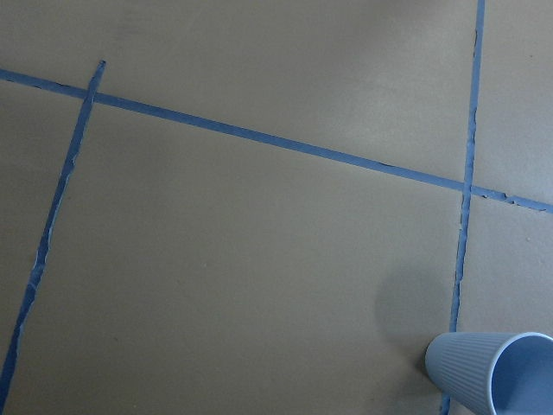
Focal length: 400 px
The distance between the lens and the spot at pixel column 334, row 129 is 16.6 inches.
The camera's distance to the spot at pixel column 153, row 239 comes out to 14.5 inches.
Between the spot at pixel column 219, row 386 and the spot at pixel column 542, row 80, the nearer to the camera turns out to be the spot at pixel column 219, row 386.
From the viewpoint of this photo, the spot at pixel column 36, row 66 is 14.7 inches away.
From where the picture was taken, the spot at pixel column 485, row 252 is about 17.0 inches away.
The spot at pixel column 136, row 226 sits 14.5 inches from the camera.
